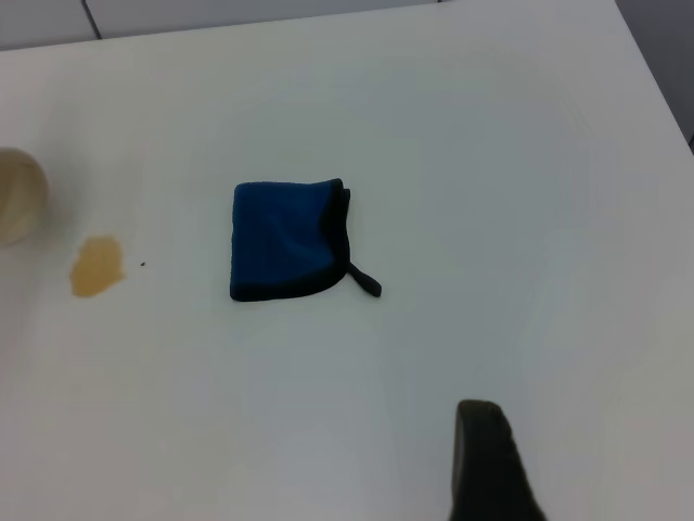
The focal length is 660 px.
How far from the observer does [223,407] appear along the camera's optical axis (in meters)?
0.517

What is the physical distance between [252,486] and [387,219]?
0.264 m

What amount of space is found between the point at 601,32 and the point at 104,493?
0.677 meters

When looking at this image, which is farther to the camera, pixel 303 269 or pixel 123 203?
pixel 123 203

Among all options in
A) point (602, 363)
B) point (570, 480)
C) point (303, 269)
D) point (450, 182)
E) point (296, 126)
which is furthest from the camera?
point (296, 126)

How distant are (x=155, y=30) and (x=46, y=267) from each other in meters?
0.343

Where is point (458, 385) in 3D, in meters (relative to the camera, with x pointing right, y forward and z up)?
(0.091, 0.513, -0.093)

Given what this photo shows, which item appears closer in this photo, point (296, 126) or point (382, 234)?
point (382, 234)

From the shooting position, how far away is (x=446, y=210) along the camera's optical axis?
612 mm

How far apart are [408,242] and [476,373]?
0.138 meters

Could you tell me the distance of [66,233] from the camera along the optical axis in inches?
24.80

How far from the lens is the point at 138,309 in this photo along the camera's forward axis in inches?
22.61

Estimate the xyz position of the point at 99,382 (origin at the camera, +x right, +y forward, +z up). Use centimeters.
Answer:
(-19.6, 53.8, -9.4)

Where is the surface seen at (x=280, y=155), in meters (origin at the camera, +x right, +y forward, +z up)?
(-0.062, 0.668, 0.112)

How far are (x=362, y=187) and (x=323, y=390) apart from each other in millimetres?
212

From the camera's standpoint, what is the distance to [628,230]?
58.4 centimetres

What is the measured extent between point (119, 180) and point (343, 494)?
38.6 cm

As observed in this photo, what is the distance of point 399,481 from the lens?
47.4 centimetres

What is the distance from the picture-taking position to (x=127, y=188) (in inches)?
25.92

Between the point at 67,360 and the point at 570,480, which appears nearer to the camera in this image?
the point at 570,480

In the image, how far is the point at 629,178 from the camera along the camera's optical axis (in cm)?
61.6

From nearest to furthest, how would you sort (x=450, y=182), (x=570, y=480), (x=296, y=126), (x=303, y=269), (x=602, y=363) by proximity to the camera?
(x=570, y=480) < (x=602, y=363) < (x=303, y=269) < (x=450, y=182) < (x=296, y=126)

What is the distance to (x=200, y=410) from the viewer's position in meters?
0.517
